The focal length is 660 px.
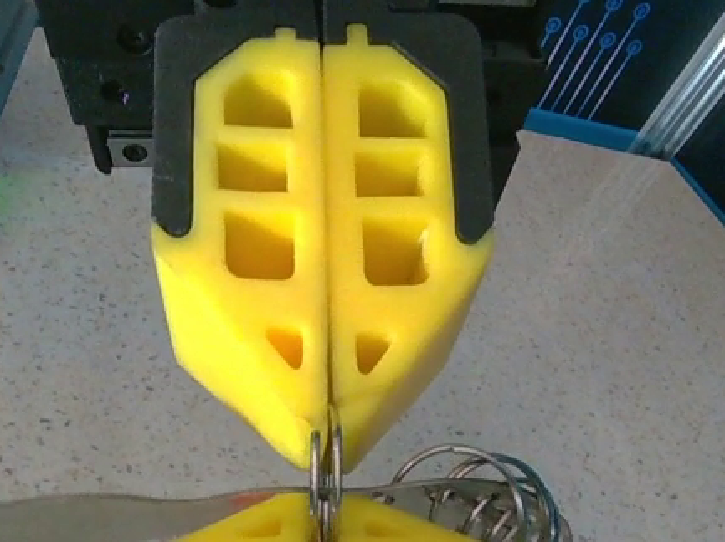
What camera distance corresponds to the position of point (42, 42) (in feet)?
1.772

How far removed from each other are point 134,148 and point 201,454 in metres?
0.210

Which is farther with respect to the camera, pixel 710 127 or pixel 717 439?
pixel 710 127

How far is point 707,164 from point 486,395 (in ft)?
1.837

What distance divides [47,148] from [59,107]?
5.4 cm

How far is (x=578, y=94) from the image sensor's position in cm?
81.8

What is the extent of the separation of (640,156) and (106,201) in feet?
2.047

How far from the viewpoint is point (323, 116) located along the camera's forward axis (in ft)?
0.336

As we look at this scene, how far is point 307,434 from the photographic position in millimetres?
87

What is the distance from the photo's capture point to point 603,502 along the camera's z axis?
38.8 cm

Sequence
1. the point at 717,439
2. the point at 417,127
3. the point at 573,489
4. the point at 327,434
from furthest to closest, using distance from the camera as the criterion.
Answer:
the point at 717,439 → the point at 573,489 → the point at 417,127 → the point at 327,434

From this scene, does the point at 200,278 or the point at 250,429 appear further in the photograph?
the point at 250,429

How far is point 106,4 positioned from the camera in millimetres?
117

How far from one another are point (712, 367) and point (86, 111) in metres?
0.522

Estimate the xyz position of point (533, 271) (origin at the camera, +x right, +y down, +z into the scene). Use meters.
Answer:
(0.136, 0.001, 0.538)

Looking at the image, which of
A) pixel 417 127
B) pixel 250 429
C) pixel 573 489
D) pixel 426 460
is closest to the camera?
pixel 417 127

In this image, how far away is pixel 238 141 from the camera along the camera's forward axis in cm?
9.8

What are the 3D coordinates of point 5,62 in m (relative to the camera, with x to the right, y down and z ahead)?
(-0.285, -0.167, 0.503)

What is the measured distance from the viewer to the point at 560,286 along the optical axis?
21.05 inches

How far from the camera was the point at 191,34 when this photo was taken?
105mm

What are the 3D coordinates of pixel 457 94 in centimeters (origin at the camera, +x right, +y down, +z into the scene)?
(1.5, -2.8, 10.7)

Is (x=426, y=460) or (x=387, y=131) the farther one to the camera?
(x=426, y=460)

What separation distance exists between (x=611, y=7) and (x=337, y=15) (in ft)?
2.414
